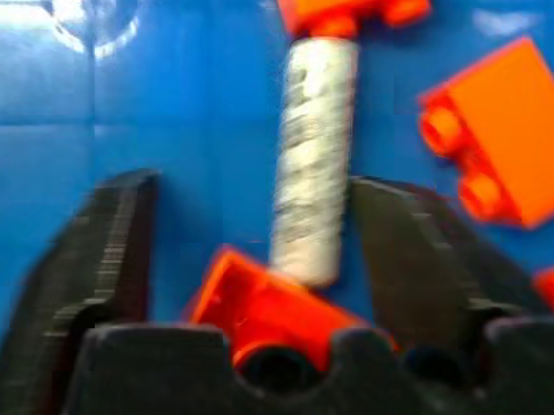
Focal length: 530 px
### Estimate how far from the lens the orange block located at (263, 298) is. Use inches. Round it. Digits only.
4

### From this vantage point, how far off is the surface at (174, 315)? Use inches. Round it. Digits only.
4

### How much extra distance from the camera does the surface at (275, 191) have compared with the surface at (186, 399)? Use inches. Round it. Digits only.
2

### Estimate the real-world distance between the surface at (186, 399) and the orange block located at (263, 298). Use inches. Round it. Digits only.
2

### closer to camera: the surface at (244, 267) or the surface at (502, 411)?
surface at (502, 411)

### Guess how far the surface at (180, 360) is from the lens. Use inches. Round it. Digits only.
2

